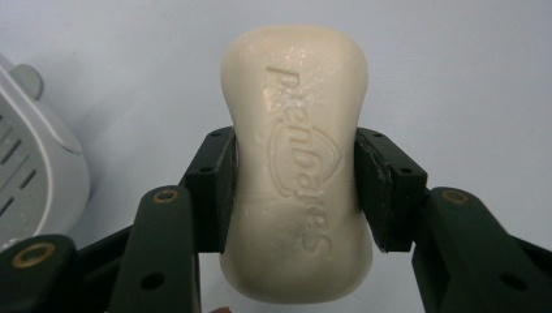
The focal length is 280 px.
Q: closer one? the surface at <50, 56> / the soap dish @ <30, 176>
Tell me briefly.
A: Closer: the soap dish @ <30, 176>
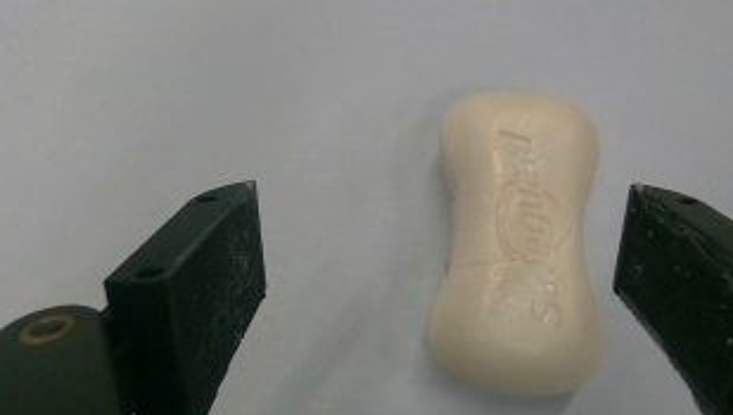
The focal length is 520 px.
Q: closer one? the soap @ <518, 238> / the surface at <712, 162>
Tell me briefly.
A: Closer: the soap @ <518, 238>
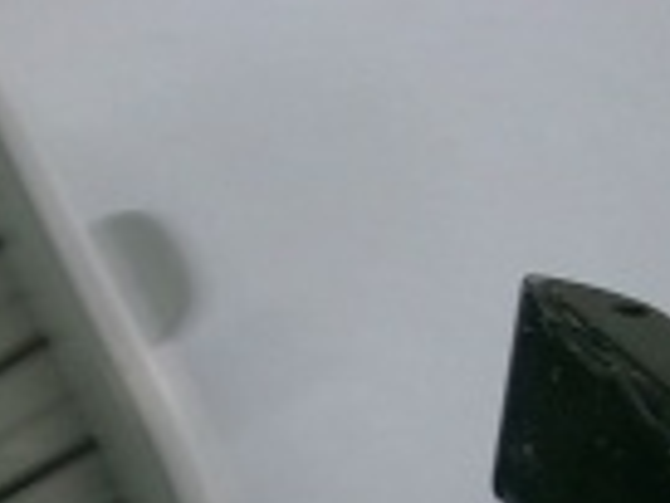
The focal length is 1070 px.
Q: closer one? the surface at <652, 334> / the surface at <555, 46>
Tell me briefly.
A: Closer: the surface at <652, 334>
